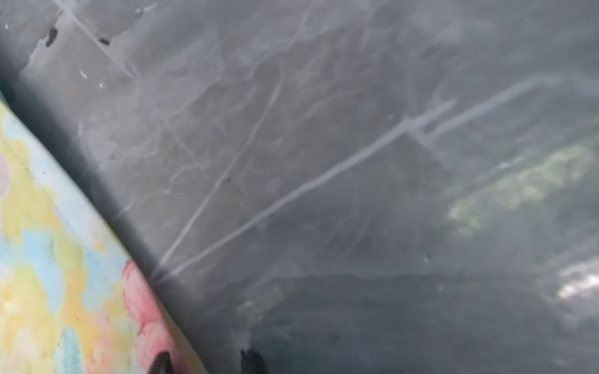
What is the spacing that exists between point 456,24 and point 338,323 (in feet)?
0.214

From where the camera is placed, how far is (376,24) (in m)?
0.079

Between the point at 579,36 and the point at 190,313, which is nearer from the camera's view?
the point at 579,36

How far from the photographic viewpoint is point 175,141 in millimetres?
93

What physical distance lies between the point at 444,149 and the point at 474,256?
0.021 m

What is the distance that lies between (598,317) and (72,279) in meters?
0.121

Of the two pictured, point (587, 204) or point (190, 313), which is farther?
point (190, 313)

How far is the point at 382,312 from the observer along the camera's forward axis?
9.3 centimetres

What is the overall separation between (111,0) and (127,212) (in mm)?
56

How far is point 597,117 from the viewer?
3.05 inches

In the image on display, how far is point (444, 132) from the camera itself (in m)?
0.082

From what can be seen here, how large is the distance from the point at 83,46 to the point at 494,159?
103 mm

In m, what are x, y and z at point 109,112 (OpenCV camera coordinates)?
(-0.054, -0.020, 0.095)

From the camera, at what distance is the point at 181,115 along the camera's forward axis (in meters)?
0.091

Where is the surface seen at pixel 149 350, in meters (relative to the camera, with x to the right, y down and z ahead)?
(-0.042, 0.043, 0.099)

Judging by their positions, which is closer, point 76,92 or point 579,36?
point 579,36

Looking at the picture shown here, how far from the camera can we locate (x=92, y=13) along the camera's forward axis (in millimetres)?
89

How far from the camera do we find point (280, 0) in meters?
0.081

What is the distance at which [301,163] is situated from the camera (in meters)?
0.088

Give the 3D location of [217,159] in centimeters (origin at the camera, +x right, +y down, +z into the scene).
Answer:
(-2.1, -0.7, 9.2)

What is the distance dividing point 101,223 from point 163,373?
4.5 cm
